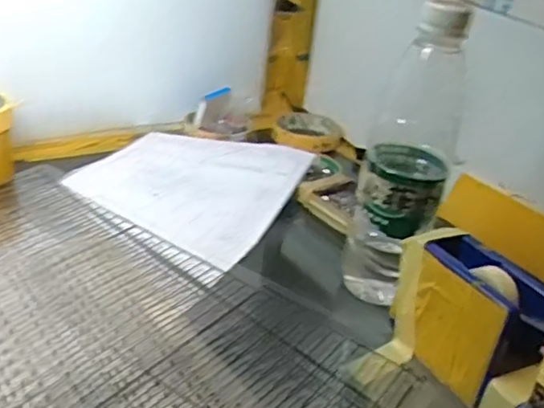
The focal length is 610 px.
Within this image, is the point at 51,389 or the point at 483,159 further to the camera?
the point at 483,159

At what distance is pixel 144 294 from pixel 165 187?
0.621ft

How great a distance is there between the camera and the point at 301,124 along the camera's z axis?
84.5 cm

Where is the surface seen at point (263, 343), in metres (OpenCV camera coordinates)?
(-0.006, 0.097, 0.430)

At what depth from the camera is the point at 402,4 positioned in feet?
2.107

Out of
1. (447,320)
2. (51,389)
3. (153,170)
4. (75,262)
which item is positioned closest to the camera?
(51,389)

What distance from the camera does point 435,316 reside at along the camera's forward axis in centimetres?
41.8

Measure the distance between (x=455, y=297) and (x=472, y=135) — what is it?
1.186 feet

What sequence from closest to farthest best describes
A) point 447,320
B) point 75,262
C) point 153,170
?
point 447,320
point 75,262
point 153,170

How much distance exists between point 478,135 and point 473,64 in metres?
0.081

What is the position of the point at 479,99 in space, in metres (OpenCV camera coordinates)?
(0.235, -0.118, 0.702)

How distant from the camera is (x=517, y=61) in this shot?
2.112 ft

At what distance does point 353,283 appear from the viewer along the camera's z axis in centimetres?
51.1

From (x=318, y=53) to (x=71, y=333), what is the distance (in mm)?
549

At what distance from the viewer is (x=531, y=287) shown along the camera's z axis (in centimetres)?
39.0

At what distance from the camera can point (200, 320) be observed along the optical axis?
17.45 inches

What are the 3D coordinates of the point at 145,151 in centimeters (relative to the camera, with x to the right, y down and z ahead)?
(-14.4, -6.0, 69.2)

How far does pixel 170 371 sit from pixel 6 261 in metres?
0.177

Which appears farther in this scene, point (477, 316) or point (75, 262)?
point (75, 262)

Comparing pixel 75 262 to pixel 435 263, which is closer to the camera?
pixel 435 263

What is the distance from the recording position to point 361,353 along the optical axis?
0.440 metres

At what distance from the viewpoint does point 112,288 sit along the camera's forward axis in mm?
465

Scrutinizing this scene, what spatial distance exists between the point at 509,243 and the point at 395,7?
0.271 meters
